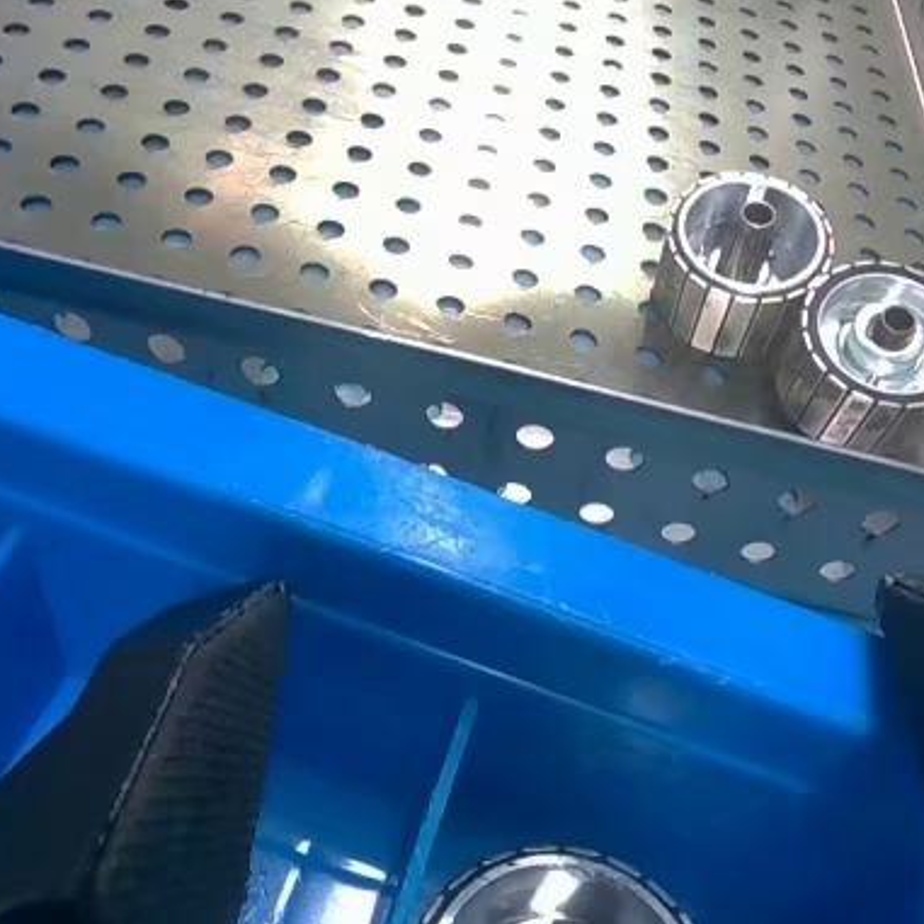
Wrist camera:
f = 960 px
please estimate depth for the metal roller at (x=750, y=243)
Measure in centimetres. Use a full sentence.
Answer: Looking through the camera, the metal roller at (x=750, y=243) is about 22.0 centimetres away.
Give me the width of the metal roller at (x=750, y=243), please. Measure in centimetres. Use a full sentence.
Answer: Edge to edge, the metal roller at (x=750, y=243) spans 3.4 centimetres.
